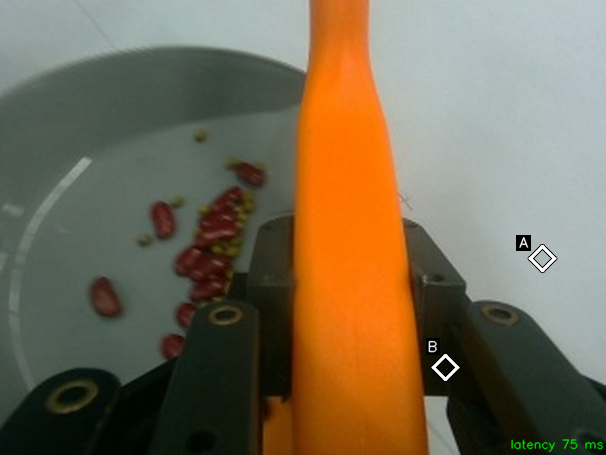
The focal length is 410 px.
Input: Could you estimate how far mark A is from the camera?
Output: Close to 15.5 cm.
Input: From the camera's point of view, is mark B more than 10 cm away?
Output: No.
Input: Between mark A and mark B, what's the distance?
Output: roughly 10.1 cm
